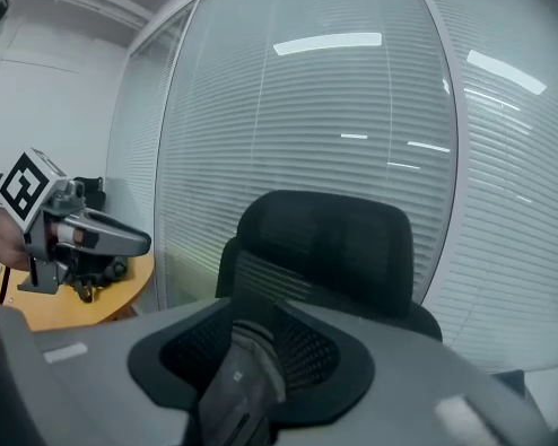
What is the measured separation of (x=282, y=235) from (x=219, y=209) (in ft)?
1.04

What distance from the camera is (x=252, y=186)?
51.4 cm

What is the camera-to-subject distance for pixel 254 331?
331 mm

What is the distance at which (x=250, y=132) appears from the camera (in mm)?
495

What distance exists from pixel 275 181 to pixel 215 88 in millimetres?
469

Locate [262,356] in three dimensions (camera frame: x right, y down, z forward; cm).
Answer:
(-2.4, 25.7, 28.1)

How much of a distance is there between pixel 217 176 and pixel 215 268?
348mm

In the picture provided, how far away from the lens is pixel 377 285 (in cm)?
24.8

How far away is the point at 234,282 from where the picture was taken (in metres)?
0.48

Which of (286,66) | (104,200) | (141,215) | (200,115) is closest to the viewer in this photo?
(286,66)

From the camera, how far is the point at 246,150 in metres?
0.51

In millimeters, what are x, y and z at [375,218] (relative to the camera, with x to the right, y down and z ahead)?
(159, -7, 269)

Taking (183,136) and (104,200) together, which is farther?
(104,200)

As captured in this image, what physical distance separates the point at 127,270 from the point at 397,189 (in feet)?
2.84

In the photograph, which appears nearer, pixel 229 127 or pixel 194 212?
pixel 229 127

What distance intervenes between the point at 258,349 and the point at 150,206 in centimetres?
85.9

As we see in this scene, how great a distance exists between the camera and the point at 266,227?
1.202ft

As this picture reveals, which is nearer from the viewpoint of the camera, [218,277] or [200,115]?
[218,277]

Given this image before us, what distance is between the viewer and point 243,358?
0.30 meters

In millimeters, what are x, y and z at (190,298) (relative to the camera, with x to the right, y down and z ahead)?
(-416, 372, 712)

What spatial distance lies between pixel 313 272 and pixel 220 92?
0.68 meters

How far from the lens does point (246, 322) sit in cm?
35.0

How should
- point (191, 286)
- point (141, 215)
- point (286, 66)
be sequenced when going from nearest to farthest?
point (286, 66) < point (191, 286) < point (141, 215)
